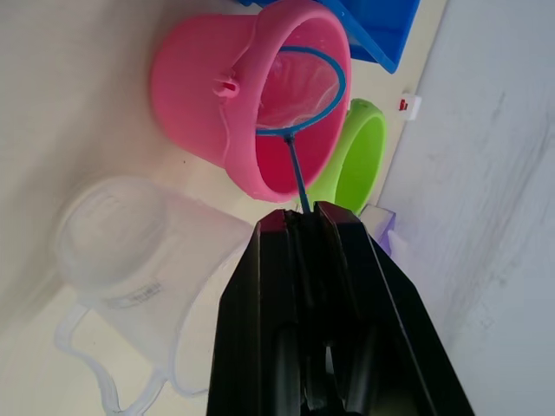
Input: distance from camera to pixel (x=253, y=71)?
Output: 14.9 centimetres
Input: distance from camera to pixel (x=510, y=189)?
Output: 69.1 centimetres
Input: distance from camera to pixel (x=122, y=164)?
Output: 22.6 centimetres
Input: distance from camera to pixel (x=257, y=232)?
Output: 7.2 centimetres
